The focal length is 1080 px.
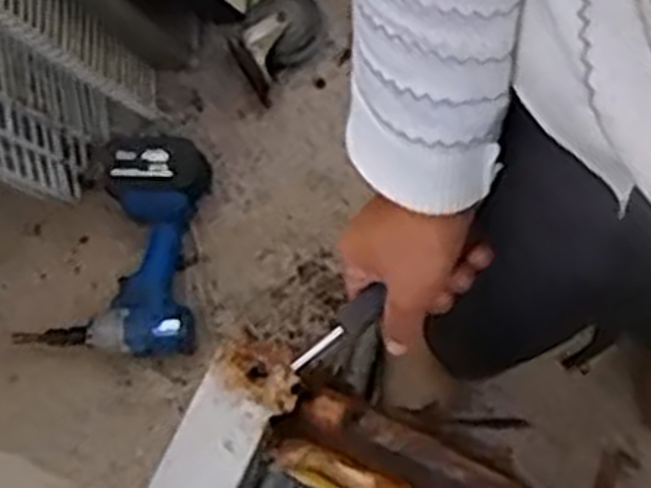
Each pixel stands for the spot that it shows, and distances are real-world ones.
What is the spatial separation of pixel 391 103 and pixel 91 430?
89.4 cm

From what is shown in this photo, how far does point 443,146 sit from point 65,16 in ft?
2.474

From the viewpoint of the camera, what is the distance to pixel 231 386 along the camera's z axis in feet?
2.053

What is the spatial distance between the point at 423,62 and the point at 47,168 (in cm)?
86.8

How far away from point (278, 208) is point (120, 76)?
250 mm

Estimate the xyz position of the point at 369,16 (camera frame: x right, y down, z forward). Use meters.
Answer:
(0.020, -0.104, 0.494)

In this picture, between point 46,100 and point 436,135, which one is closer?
point 436,135

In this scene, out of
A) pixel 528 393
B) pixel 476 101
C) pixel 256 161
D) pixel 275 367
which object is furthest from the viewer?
pixel 256 161

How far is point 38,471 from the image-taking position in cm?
128.9

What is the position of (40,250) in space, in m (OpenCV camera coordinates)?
(-0.351, 0.008, 1.331)

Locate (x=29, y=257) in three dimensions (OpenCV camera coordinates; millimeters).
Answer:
(-364, 17, 1331)

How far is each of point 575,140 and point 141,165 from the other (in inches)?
34.51

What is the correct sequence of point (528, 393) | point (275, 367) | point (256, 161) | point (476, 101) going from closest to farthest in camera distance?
1. point (476, 101)
2. point (275, 367)
3. point (528, 393)
4. point (256, 161)

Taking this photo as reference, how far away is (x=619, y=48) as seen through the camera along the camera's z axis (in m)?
0.367

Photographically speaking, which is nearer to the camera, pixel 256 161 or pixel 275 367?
pixel 275 367

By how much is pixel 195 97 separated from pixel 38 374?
39.3 cm

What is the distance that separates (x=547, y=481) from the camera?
1.222 metres

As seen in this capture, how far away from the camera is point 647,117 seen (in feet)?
1.164

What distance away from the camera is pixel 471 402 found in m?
1.258

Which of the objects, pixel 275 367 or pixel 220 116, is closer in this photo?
pixel 275 367

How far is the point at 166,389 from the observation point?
1300mm

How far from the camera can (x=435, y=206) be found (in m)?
0.535

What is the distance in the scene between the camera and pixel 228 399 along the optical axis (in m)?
0.624
